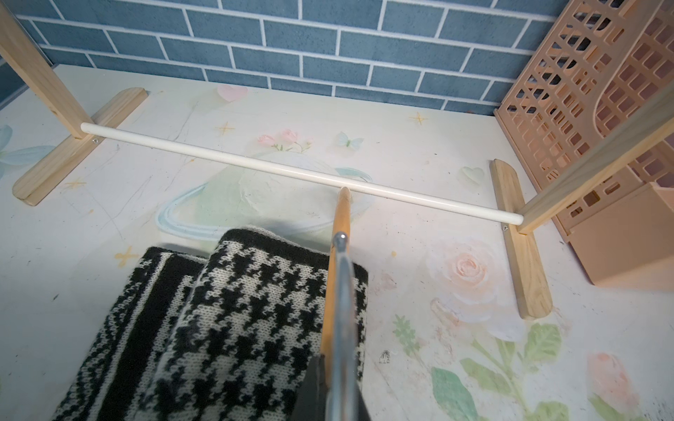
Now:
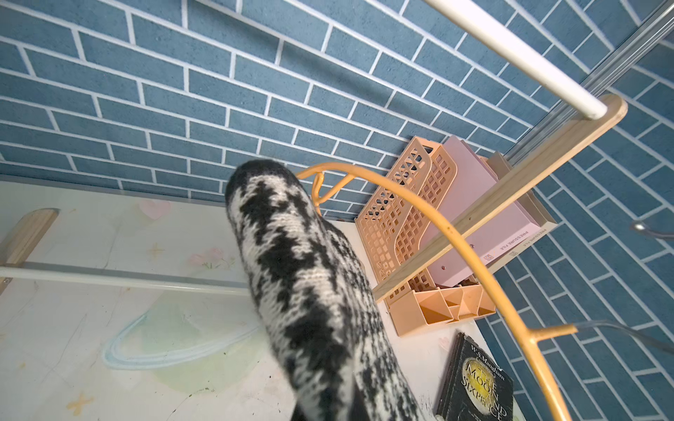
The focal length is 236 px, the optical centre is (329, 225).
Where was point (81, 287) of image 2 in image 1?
[152, 153]
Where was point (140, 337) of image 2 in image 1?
[194, 206]
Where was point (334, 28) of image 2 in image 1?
out of view
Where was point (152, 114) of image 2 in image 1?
out of view
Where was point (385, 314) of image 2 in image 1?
[557, 246]
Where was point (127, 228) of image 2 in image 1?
[202, 108]
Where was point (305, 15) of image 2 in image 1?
out of view
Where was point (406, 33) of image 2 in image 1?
out of view
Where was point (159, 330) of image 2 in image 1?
[214, 203]
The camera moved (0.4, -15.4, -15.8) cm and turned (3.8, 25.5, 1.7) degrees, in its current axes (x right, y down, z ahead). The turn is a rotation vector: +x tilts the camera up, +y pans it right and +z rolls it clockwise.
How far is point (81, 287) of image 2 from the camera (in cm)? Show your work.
Same point in image 1: (152, 153)
Lens distortion: small
Corrected for the turn = (152, 153) rotated by (-3.8, -25.5, -1.7) degrees = (-115, 136)
Parallax in x = -115 - 81 = -196 px
Pixels from centre = -115 - 329 = -444 px
Depth = (focal length · move right - pixels from centre · move ahead) / parallax = (236 · 0.4 - (-444) · (-15.8)) / (-196) = (94.4 - 7015.2) / (-196) = -6920.8 / (-196) = 35.3 cm
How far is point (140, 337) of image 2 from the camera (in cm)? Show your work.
Same point in image 1: (194, 206)
Lens distortion: small, but non-square pixels can throw off triangulation
Depth ≈ 35.0 cm
